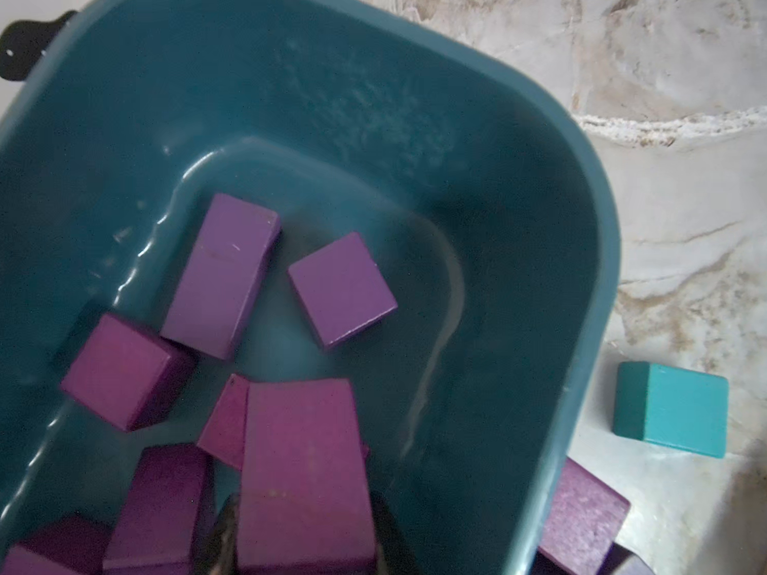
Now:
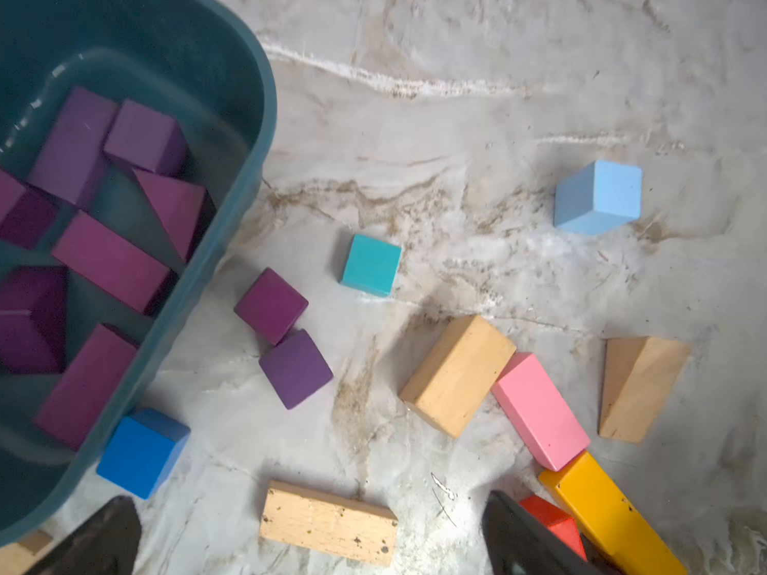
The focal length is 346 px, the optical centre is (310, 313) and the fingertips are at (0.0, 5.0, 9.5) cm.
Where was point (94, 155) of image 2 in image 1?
[248, 287]
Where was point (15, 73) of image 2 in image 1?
[140, 187]
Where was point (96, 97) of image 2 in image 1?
[246, 206]
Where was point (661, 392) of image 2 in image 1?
out of view
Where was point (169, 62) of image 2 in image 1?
[339, 147]
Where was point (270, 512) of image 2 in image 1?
out of view
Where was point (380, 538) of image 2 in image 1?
out of view
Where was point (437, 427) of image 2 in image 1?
out of view
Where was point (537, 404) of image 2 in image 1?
out of view
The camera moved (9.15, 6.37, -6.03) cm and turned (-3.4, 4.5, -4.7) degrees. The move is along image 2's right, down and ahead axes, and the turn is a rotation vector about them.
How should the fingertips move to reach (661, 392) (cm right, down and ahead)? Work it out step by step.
In image 1: out of view, so can't triangulate
Depth by eye ~ 20.7 cm
Right of the camera ~ 21.1 cm
Down from the camera ~ 4.4 cm
Offset = (right, down, depth) - fingertips = (21.1, 4.4, 20.7) - (0.0, 5.0, 9.5) = (21.1, -0.6, 11.2) cm
Between the fingers? no
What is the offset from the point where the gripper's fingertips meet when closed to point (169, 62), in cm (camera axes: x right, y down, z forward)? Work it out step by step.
In image 1: (339, 147)
Lens distortion: small
Without the rotation = (339, 147) rotated by (3.4, -4.5, 4.7) degrees = (327, 124)
Shift in x = 327 - 169 = 158 px
Pixels from centre = 327 - 310 = 17 px
Depth = (focal length * move right - pixels from centre * move ahead) / shift = (346 * 9.15 - 17 * (-6.03)) / 158 = (3165.9 - (-102.51)) / 158 = 3268.41 / 158 = 20.7 cm
Right of the camera ~ -8.5 cm
Down from the camera ~ -14.1 cm
Offset = (right, down, depth) - fingertips = (-8.5, -14.1, 20.7) - (0.0, 5.0, 9.5) = (-8.5, -19.1, 11.2) cm
Between the fingers? no
